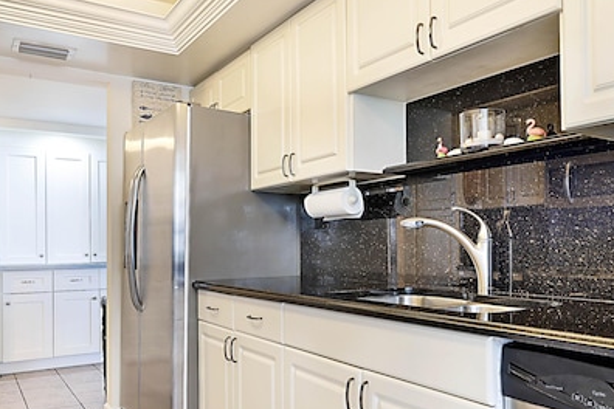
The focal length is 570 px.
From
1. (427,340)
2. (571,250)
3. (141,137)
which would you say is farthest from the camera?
(141,137)

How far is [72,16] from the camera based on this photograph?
2953 millimetres

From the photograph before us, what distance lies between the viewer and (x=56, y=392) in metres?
4.23

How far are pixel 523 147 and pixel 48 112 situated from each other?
4.40m

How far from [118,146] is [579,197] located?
111 inches

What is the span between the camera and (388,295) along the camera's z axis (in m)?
2.26

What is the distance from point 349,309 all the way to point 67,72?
2.71 metres

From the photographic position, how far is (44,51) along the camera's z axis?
323 cm

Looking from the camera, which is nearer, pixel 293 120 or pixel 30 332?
pixel 293 120

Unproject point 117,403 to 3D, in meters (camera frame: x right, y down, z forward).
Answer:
(-1.20, 1.26, 3.55)

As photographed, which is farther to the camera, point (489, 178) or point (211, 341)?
point (211, 341)

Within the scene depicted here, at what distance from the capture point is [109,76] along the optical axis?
3.67 metres

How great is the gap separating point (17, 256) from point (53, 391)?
1497mm

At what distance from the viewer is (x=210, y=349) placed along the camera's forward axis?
8.74ft

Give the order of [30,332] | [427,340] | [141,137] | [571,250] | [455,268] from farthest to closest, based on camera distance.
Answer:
[30,332]
[141,137]
[455,268]
[571,250]
[427,340]

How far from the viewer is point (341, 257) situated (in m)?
2.86

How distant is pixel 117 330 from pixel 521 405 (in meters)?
2.96

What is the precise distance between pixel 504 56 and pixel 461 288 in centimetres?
85

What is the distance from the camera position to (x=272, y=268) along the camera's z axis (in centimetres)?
306

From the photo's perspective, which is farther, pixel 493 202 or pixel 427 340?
pixel 493 202

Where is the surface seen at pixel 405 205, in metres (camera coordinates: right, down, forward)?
(0.43, 0.01, 2.47)

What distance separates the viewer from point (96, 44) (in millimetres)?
3138

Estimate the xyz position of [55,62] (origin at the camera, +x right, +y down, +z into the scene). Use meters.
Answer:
(-1.48, -0.83, 3.45)
